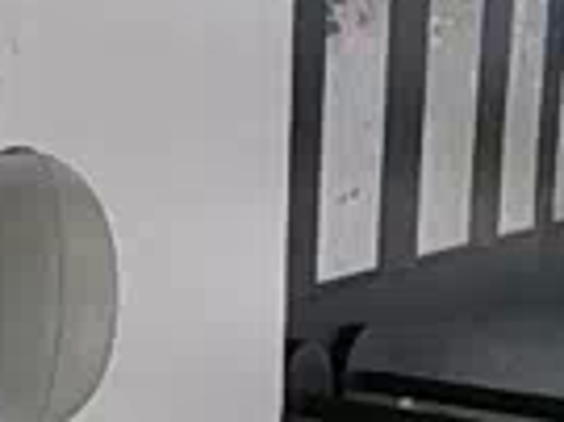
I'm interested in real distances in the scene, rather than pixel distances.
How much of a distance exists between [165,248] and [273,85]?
0.407 ft

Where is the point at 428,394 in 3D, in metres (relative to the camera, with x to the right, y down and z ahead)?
(0.379, 0.500, 2.570)

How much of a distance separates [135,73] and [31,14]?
0.066 metres

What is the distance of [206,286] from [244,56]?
0.114 m

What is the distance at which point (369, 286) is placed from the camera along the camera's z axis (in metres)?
2.729

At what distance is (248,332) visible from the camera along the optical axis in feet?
1.563

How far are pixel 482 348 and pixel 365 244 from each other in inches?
53.59

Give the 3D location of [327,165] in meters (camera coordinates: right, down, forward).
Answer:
(0.103, -0.114, 2.414)

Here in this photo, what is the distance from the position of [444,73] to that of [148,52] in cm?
287.5

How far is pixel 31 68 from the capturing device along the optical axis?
31.9 cm

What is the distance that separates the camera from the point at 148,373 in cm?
39.6

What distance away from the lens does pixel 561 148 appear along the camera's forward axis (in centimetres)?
474.9

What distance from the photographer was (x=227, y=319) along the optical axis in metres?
0.457

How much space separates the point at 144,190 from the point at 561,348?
5110mm

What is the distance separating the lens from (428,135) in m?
3.063

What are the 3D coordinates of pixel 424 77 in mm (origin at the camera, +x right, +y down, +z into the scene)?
(411, -404, 2995)

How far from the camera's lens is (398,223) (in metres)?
2.899

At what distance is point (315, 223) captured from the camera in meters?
2.371
